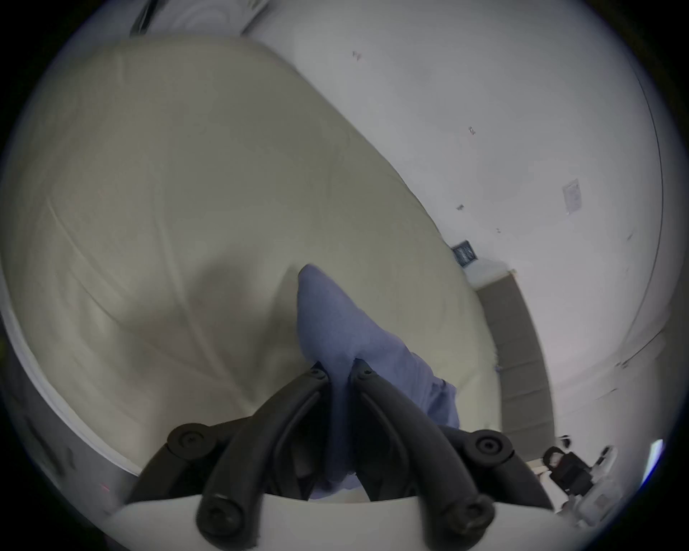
| point (204, 160) depth estimate | 17 cm |
| point (295, 219) depth estimate | 25 cm |
| point (274, 333) camera depth | 17 cm |
| point (363, 297) depth from viewpoint | 29 cm |
| camera range gap point (494, 214) over point (423, 123) | 20 cm |
| camera-to-point (204, 353) distance | 12 cm |
| Distance (point (295, 219), point (204, 353)) | 19 cm |
